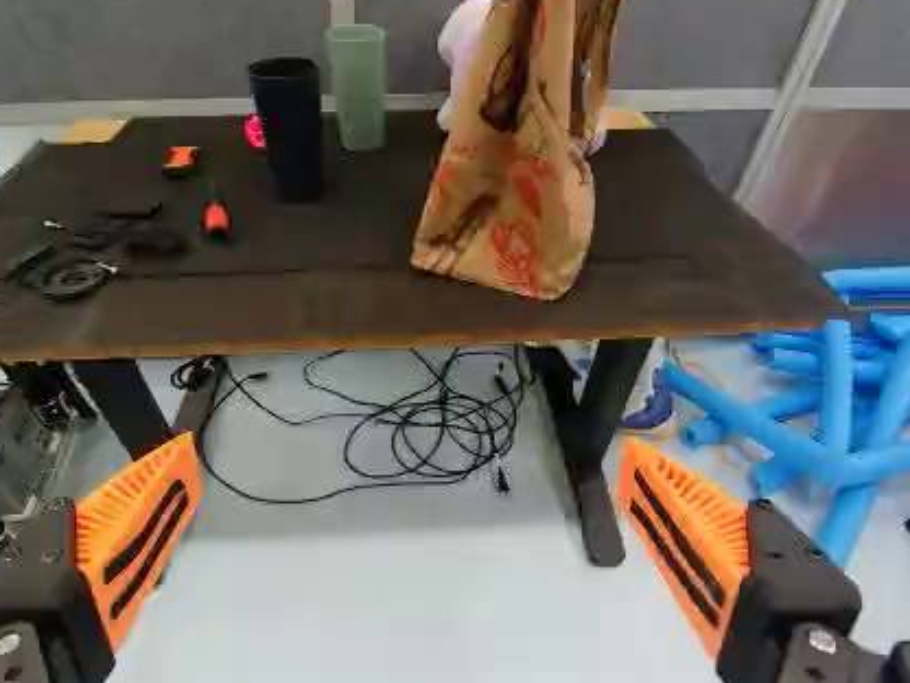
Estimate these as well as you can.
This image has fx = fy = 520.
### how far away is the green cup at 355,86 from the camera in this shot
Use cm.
77.7 cm.

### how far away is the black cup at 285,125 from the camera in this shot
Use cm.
66.1 cm.

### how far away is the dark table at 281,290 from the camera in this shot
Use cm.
60.4 cm.

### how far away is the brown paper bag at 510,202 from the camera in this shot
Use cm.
55.3 cm.

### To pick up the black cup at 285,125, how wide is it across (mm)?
79 mm.

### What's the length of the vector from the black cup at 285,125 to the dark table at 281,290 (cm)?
22.2 cm.

